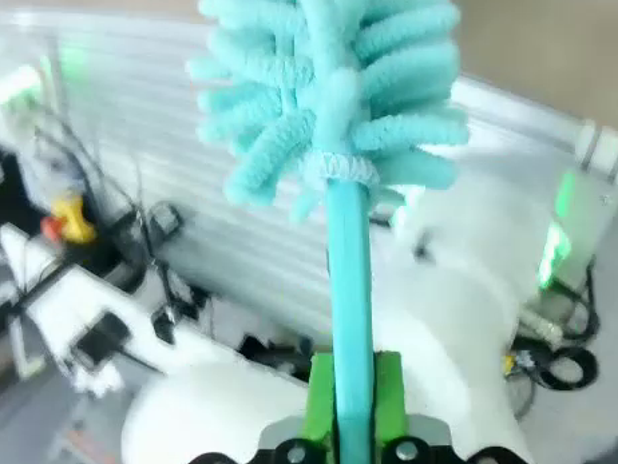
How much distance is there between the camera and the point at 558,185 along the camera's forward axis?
419mm

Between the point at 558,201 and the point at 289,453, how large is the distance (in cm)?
41.5

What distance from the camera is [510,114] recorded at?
1.378 ft

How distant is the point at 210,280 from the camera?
2.630 feet

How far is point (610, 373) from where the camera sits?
134.4 cm

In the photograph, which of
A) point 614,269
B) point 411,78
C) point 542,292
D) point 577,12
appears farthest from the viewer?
point 614,269

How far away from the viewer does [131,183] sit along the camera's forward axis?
0.762m

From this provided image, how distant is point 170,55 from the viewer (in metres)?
0.579

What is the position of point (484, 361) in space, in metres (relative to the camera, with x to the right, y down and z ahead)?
(0.106, 0.078, 0.271)

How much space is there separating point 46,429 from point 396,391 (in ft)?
11.897

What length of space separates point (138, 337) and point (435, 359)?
2.311 ft

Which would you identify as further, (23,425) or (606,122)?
(23,425)

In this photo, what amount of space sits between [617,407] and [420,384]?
5.308 ft

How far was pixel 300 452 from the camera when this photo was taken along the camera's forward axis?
9.8cm

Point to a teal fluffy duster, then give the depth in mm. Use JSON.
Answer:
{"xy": [325, 59], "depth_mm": 106}

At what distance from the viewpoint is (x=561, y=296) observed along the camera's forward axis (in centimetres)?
43.5

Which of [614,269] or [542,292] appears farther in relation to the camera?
[614,269]

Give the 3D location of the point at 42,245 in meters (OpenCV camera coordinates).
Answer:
(-0.544, 0.018, 0.884)
